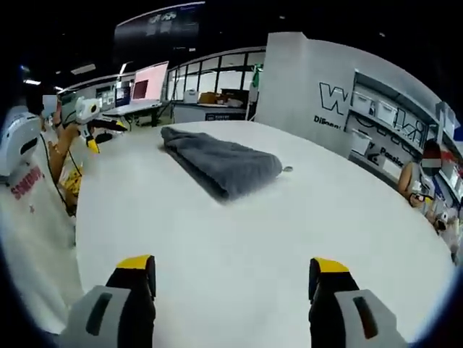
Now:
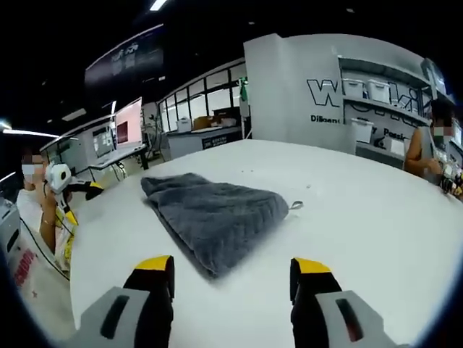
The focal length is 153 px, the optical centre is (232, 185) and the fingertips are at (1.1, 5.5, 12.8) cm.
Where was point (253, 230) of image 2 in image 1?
[257, 172]
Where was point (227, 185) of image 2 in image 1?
[236, 144]
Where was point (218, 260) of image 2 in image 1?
[231, 184]
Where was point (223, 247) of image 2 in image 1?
[236, 177]
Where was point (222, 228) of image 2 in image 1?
[235, 166]
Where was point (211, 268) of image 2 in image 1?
[226, 188]
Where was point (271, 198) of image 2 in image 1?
[271, 156]
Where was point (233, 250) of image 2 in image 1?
[242, 181]
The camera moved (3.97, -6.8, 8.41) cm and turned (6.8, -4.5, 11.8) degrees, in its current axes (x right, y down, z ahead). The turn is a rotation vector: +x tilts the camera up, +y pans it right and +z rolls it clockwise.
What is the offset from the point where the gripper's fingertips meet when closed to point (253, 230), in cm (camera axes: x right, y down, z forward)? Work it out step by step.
In image 1: (257, 172)
Lens distortion: small
With the camera's turn undone = (257, 172) rotated by (-6.8, 4.5, -11.8) degrees = (268, 184)
Disparity in y = 184 - 230 = -46 px
Pixels from centre = 184 - 185 = -1 px
Depth = (focal length × move down - pixels from centre × move ahead) / disparity = (153 × (-6.8) - (-1) × 8.41) / (-46) = (-1040.4 - (-8.41)) / (-46) = -1031.99 / (-46) = 22.4 cm
Right of the camera ≈ 3.2 cm
Down from the camera ≈ 6.8 cm
From the fingertips = (right, down, depth) - fingertips = (3.2, 6.8, 22.4) - (1.1, 5.5, 12.8) = (2.1, 1.3, 9.6) cm
If I closed now, would that point be between the fingertips? no
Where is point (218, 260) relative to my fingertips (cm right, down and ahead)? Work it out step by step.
In image 1: (231, 184)
Lens distortion: too large to triangulate
Depth by eye ≈ 18.0 cm
Right of the camera ≈ -1.9 cm
Down from the camera ≈ 9.7 cm
From the fingertips = (right, down, depth) - fingertips = (-1.9, 9.7, 18.0) - (1.1, 5.5, 12.8) = (-3.0, 4.2, 5.2) cm
If I closed now, would that point be between the fingertips? no
